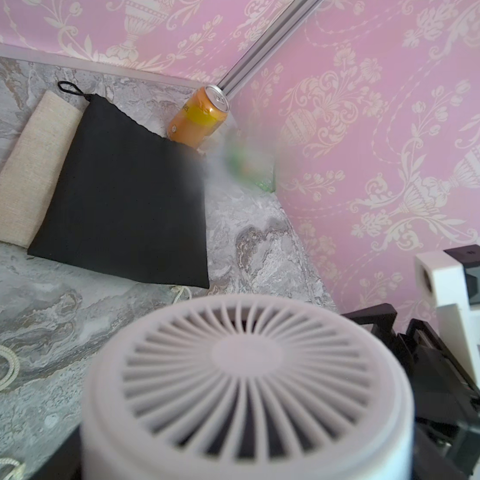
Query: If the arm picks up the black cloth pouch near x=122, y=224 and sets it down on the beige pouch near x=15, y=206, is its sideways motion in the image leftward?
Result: Yes.
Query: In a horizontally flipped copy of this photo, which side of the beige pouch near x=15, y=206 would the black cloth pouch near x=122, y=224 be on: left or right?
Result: Left.
